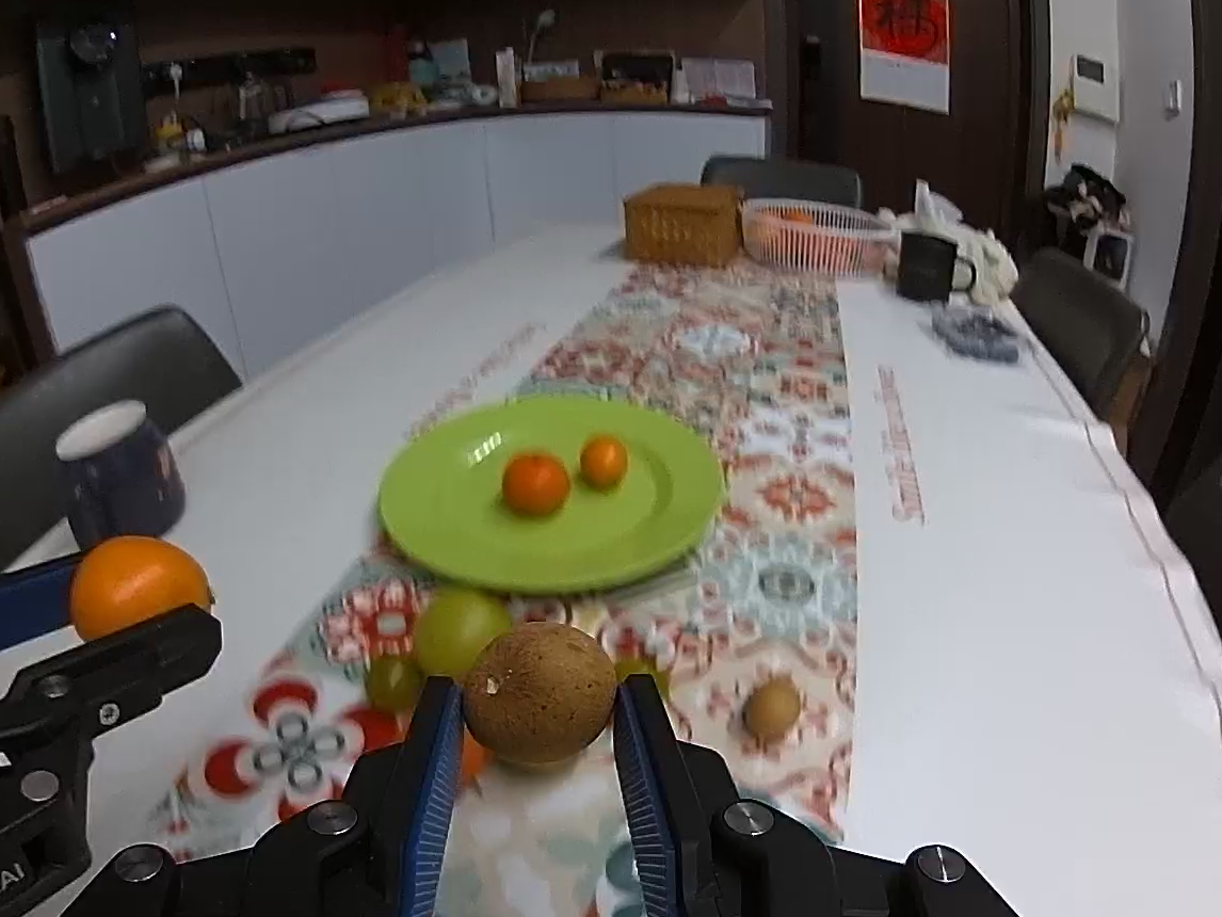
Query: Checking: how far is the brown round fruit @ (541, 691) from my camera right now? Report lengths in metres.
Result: It's about 0.111 meters away.
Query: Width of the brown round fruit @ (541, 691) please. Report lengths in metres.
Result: The brown round fruit @ (541, 691): about 0.028 meters.
